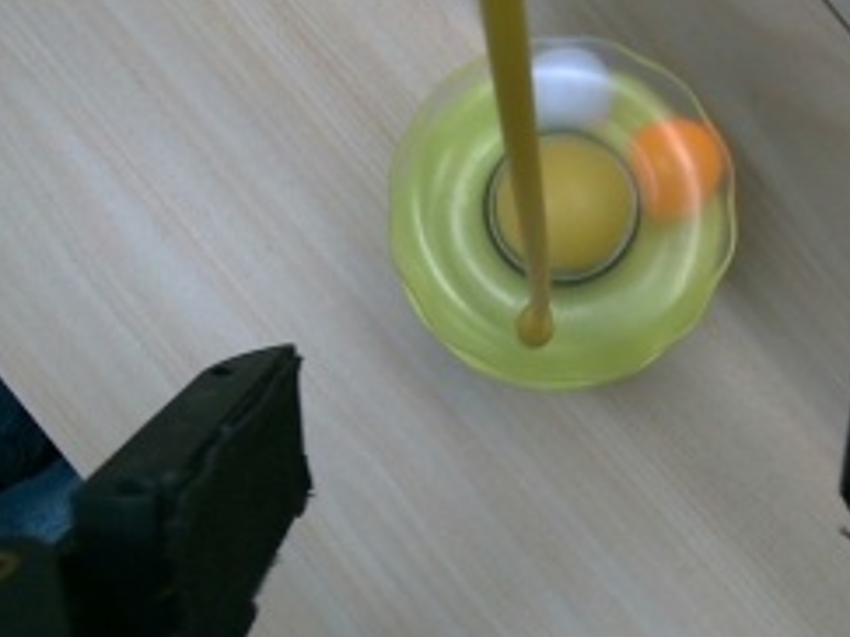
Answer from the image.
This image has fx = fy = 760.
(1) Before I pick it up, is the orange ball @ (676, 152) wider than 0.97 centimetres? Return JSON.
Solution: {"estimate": true}
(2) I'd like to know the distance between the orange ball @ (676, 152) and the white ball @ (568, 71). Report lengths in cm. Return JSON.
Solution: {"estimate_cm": 3.1}
